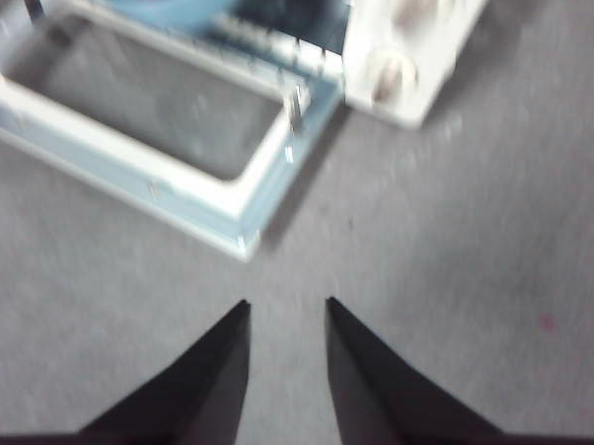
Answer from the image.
[request] Tell me how to nudge the arm so it's aiming right at the blue bowl located at (x=185, y=5). [metres]
[reply] 0.063 left, 0.088 up
[request] Teleop check — nudging the hand 0.5 m forward, would it still be short of the blue bowl located at (x=185, y=5)?
[reply] no
